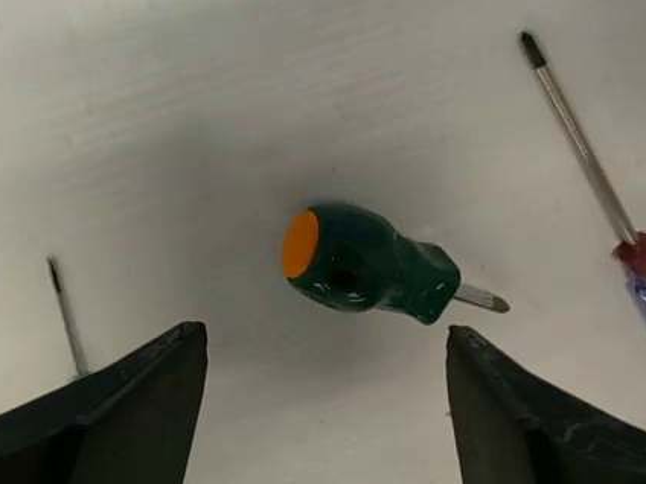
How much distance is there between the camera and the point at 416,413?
0.260 meters

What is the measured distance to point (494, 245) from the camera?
0.225 m

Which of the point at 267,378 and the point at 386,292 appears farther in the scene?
the point at 267,378

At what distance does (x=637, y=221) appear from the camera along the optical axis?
0.231m

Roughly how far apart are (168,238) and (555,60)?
0.140m

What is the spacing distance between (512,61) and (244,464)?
0.635ft

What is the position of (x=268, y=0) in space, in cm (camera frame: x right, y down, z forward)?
(-1.5, -6.8, 17.2)

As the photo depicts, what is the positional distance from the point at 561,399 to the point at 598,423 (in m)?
0.011

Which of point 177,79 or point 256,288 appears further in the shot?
point 256,288

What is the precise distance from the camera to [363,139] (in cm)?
19.6

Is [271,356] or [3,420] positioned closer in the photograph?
[3,420]

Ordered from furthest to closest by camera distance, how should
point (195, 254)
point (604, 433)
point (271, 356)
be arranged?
point (271, 356)
point (195, 254)
point (604, 433)

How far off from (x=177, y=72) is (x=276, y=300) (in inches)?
3.40

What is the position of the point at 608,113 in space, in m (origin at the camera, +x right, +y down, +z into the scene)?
(0.100, -0.045, 0.207)

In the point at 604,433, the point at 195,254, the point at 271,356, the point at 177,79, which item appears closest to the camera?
the point at 604,433

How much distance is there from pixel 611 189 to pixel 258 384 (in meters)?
0.155

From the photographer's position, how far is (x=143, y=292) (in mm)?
209

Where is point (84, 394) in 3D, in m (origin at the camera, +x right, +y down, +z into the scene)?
(-0.038, 0.025, 0.096)

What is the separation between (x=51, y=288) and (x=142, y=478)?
0.117m

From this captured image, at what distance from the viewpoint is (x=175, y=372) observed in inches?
4.94

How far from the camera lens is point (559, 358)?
259 mm

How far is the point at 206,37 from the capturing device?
0.570 ft

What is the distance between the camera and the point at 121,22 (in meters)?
0.168
